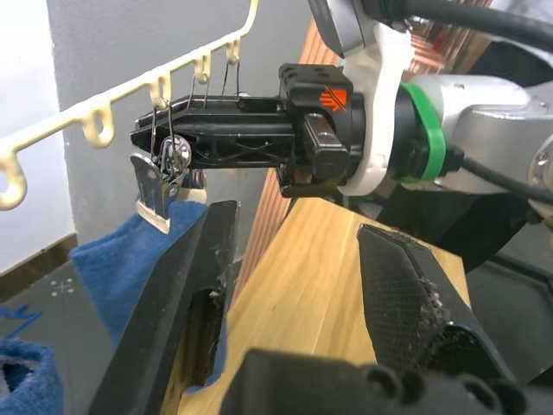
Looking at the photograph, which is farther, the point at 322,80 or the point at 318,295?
the point at 318,295

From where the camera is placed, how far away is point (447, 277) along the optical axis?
72 mm

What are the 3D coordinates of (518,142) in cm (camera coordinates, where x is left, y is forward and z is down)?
(-11.5, 16.0, -3.3)

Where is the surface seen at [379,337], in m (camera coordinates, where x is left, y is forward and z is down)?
(-0.024, 0.081, 0.031)

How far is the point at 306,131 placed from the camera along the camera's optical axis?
14.2cm

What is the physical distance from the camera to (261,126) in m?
0.148

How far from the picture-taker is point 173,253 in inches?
2.90

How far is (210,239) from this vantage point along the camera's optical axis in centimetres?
7.6

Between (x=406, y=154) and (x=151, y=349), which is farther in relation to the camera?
(x=406, y=154)

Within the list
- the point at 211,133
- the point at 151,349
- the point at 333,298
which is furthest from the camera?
the point at 333,298

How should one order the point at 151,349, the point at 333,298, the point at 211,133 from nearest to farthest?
the point at 151,349 → the point at 211,133 → the point at 333,298

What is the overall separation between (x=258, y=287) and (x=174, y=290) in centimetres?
39.2

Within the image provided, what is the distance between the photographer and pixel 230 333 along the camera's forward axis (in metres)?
0.386

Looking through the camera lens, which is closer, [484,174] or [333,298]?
[484,174]

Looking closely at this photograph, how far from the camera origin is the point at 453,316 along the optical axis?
62 mm

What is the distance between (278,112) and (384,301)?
103mm

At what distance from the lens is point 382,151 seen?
151mm

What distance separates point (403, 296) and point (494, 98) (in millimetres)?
143

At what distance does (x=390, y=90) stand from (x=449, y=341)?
0.113 meters

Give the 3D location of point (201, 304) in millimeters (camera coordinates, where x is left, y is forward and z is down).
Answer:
(15, 65, 18)

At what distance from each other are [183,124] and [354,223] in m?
0.463

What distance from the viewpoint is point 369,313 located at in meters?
0.092

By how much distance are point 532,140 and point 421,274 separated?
0.134 metres
